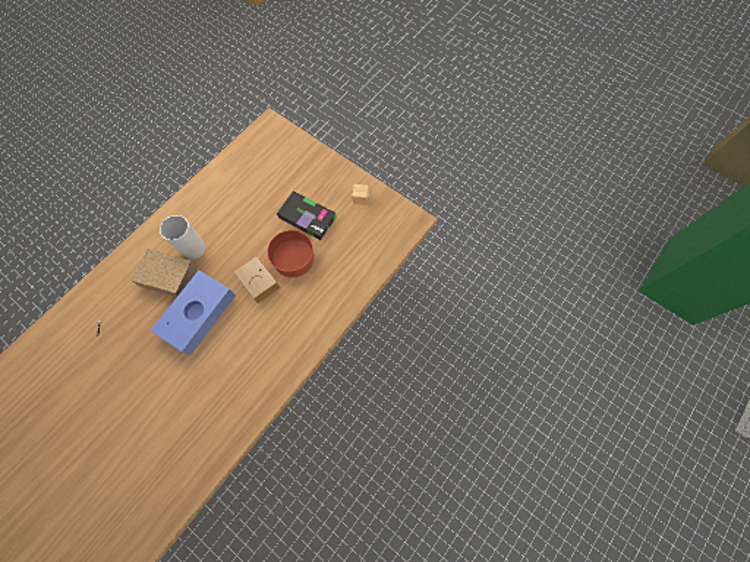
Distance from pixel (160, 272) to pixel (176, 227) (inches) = 4.2
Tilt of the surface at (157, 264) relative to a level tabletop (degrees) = 0
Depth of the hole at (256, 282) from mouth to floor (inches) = 0.2
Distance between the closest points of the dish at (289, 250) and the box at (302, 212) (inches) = 0.8
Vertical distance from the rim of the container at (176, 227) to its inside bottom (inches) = 4.1
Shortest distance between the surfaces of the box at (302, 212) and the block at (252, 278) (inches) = 4.6
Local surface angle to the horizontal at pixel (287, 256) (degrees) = 0
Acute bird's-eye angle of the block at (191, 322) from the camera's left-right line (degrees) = 59
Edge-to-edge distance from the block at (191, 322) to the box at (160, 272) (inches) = 0.4
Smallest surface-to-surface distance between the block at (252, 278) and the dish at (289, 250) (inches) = 0.6
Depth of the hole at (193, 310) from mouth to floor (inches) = 0.8
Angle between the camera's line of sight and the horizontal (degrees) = 69
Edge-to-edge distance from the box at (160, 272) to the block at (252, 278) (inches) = 4.0
